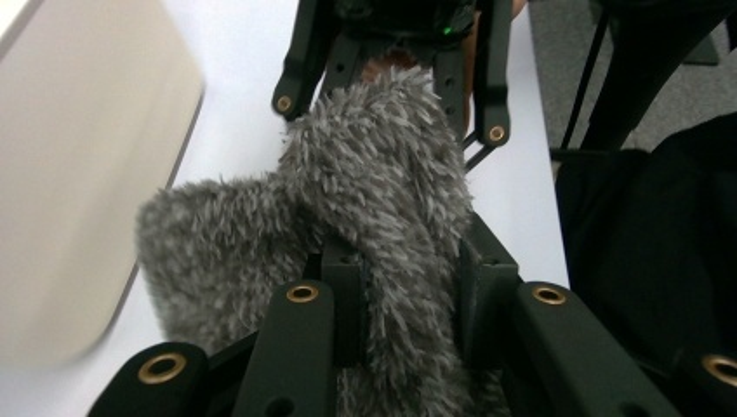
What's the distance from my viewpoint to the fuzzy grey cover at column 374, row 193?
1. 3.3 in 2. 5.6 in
1. 3.3 in

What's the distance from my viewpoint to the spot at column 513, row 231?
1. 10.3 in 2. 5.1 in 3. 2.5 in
1. 10.3 in

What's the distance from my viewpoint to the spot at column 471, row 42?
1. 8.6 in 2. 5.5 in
2. 5.5 in

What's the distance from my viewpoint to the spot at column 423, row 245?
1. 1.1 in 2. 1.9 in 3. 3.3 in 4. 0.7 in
3. 3.3 in

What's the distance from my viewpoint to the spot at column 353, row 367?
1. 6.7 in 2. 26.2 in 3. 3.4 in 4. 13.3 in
3. 3.4 in

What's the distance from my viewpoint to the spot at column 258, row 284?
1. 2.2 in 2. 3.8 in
2. 3.8 in

